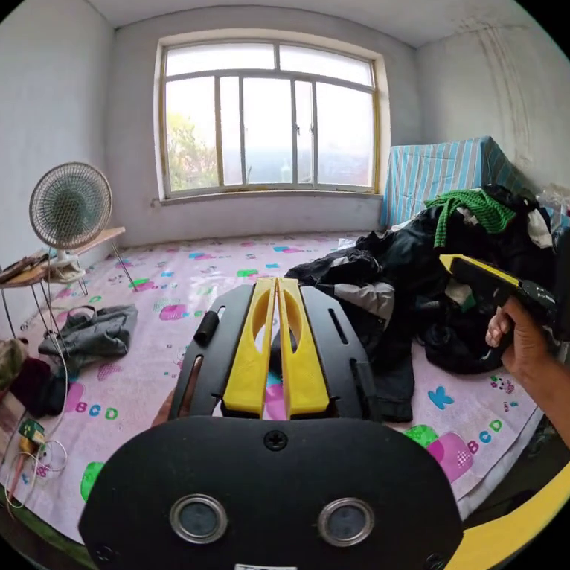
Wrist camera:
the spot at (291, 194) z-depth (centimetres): 200.0
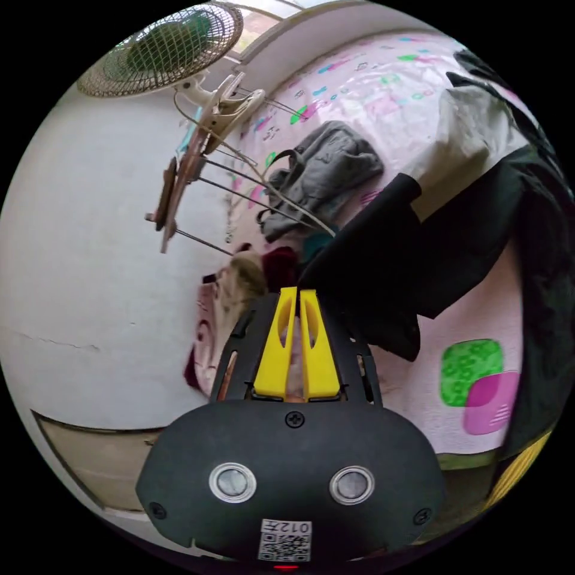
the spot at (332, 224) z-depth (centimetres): 34.4
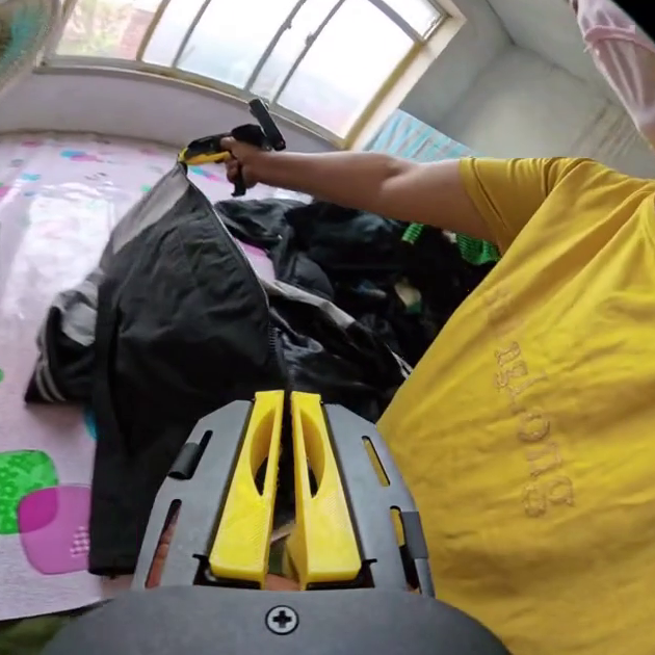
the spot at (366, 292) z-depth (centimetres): 107.3
